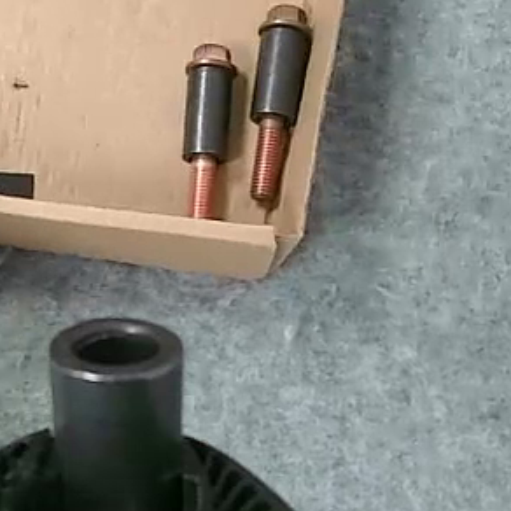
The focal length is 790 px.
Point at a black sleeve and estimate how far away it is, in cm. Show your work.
Pixel: (118, 406)
Edge pixels: (55, 451), (179, 451)
Size in pixels = 179 - 55 = 124 px
Physical size ≈ 2.0 cm
Distance from the camera = focal length * physical size / size in pixels = 790 * 2.0 / 124 = 12.7 cm
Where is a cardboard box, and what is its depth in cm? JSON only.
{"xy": [41, 223], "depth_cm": 26.5}
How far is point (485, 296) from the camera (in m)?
0.309
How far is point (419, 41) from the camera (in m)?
0.322
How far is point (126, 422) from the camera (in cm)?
12.0
